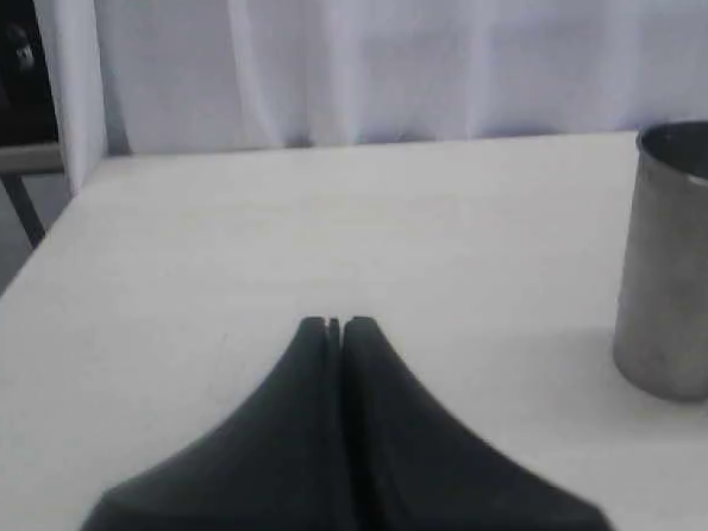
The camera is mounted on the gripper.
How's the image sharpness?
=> Soft and a bit blurry
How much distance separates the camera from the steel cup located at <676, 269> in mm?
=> 311
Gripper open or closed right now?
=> Closed, or very nearly
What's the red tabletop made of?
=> The tabletop is white, not red, and its material isn't clear from the photo.
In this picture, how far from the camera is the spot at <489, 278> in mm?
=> 454
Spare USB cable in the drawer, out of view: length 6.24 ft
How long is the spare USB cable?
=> The spare USB cable is 6.24 ft long.
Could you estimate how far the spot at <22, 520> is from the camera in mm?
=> 304
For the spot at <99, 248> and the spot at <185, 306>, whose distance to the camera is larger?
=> spot at <99, 248>
